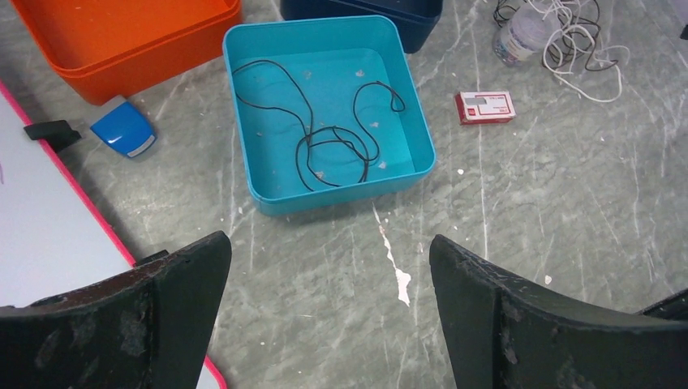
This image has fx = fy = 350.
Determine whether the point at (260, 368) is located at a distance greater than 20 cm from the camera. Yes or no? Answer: Yes
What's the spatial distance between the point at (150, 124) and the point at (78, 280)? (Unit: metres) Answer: Roughly 0.167 m
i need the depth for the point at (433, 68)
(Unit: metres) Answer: Roughly 0.443 m
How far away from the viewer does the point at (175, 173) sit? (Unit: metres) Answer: Roughly 0.351 m
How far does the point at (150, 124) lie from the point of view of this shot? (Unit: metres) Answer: Roughly 0.358 m
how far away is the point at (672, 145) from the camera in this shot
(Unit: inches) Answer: Roughly 19.3 in
